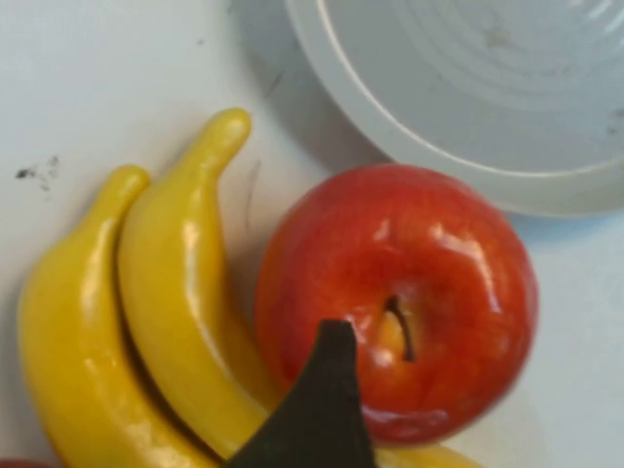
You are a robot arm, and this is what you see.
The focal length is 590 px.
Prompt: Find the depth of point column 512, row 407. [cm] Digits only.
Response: 21.1

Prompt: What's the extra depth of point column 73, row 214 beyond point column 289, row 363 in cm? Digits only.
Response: 5.5

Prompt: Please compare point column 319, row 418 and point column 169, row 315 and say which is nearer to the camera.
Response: point column 319, row 418

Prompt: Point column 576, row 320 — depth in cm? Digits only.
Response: 20.6

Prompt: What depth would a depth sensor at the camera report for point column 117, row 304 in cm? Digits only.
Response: 19.2

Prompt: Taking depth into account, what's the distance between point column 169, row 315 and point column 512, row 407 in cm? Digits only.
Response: 12.4

